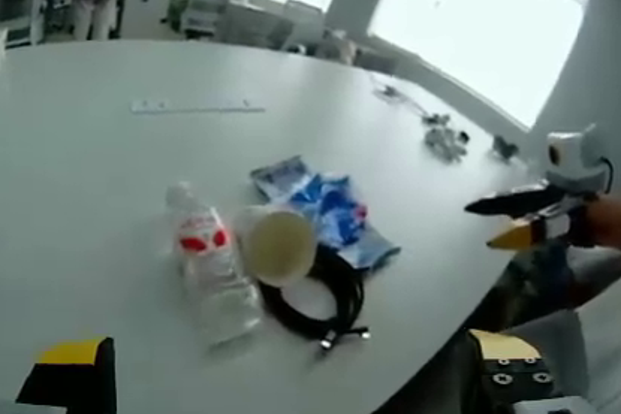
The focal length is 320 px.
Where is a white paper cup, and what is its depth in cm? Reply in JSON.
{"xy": [276, 236], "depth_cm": 28.0}
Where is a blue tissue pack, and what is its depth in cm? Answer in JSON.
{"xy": [319, 196], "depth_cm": 40.5}
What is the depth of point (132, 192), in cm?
37.1
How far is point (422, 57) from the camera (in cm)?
229.9
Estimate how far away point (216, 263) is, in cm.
26.8
